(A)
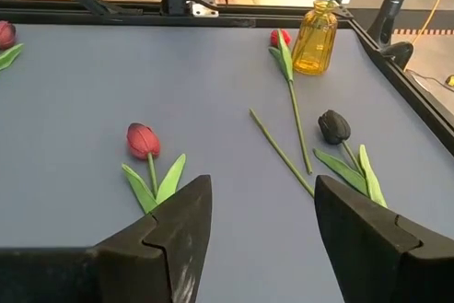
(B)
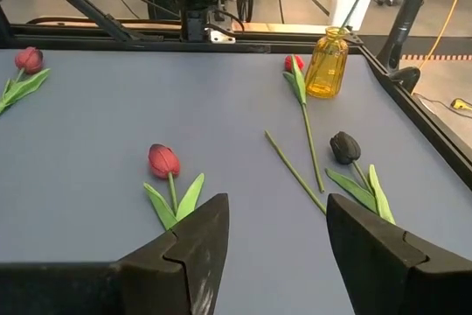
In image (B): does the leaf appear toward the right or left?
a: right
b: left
a: right
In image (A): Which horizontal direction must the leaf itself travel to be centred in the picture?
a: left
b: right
a: left
